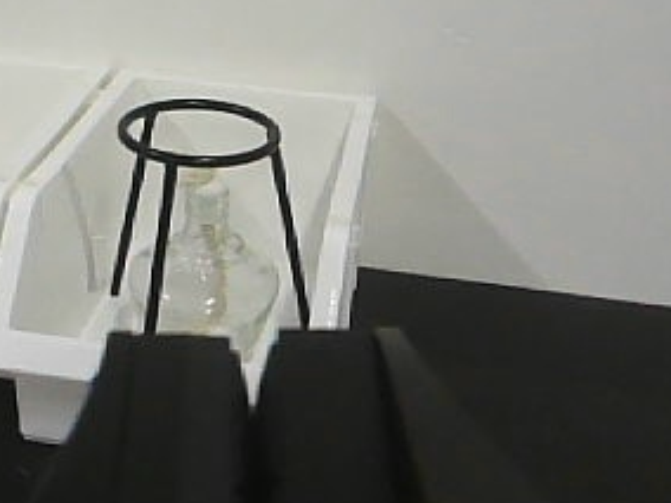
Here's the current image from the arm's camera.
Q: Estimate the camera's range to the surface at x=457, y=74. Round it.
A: The camera is 68 cm from the surface at x=457, y=74.
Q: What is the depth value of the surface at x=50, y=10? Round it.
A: It's roughly 68 cm from the lens.
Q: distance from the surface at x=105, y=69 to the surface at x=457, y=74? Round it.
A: That's roughly 21 cm.
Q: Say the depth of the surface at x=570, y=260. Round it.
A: Depth: 72 cm.
